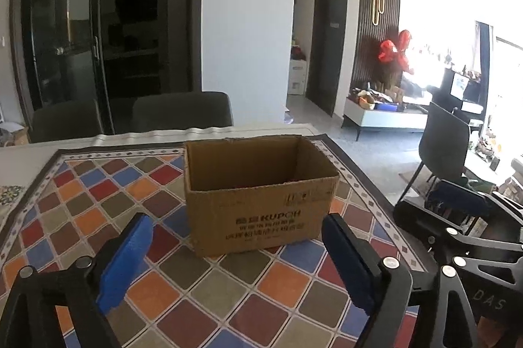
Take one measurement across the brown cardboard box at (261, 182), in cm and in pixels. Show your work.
Actual span ≈ 20.2 cm
Edges: (259, 137), (265, 247)
Apparent span = √((265 - 259)² + (247 - 137)²) = 110 px
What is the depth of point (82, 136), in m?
0.815
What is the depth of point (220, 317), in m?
0.274
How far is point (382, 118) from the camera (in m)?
2.237
